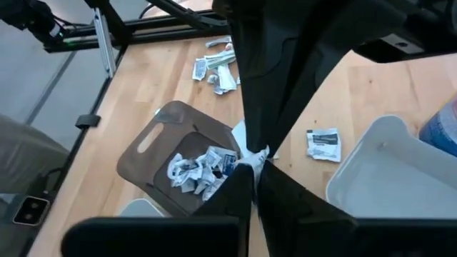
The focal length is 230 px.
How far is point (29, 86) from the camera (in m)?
2.05
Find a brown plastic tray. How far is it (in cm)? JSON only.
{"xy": [181, 131], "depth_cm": 42.1}
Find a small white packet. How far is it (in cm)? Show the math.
Position in the image: (324, 141)
Endpoints: (308, 145), (340, 145)
Span in the image = 340 - 308 = 32 px
True span ≈ 4.7 cm
Depth = focal length · true span / span in the image = 230 · 4.7 / 32 = 33.8 cm
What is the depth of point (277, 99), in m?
0.10
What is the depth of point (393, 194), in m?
0.30
